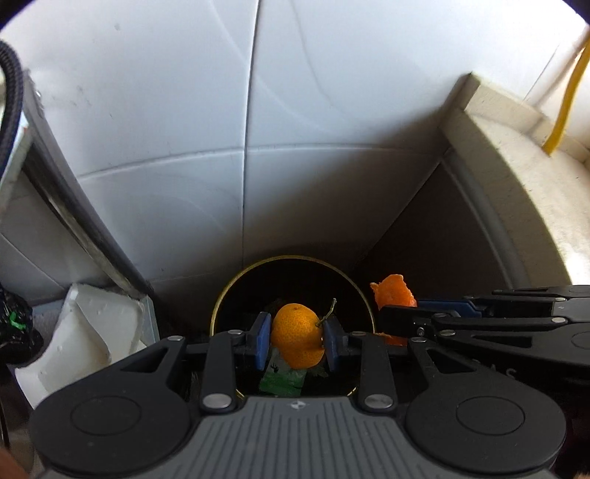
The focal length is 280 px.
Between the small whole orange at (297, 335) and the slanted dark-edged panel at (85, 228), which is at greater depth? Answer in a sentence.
Of the small whole orange at (297, 335) and the slanted dark-edged panel at (85, 228), the one sitting further away is the slanted dark-edged panel.
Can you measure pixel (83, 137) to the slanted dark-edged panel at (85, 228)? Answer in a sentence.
The segment joining pixel (83, 137) and the slanted dark-edged panel at (85, 228) has a length of 8.7 centimeters.
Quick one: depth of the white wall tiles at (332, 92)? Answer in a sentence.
The scene depth at the white wall tiles at (332, 92) is 19.2 centimeters.
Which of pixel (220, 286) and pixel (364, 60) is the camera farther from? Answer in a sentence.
Between pixel (364, 60) and pixel (220, 286), the one that lies farther from the camera is pixel (220, 286).
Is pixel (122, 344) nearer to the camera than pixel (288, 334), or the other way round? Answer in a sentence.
Comparing pixel (288, 334) with pixel (122, 344), the nearer to the camera is pixel (288, 334).
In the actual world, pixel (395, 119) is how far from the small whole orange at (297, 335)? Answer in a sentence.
Going straight from pixel (395, 119) to the small whole orange at (297, 335) covers 21.6 centimeters.
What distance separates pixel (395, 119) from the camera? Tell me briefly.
From the lens, pixel (395, 119) is about 23.0 centimeters away.
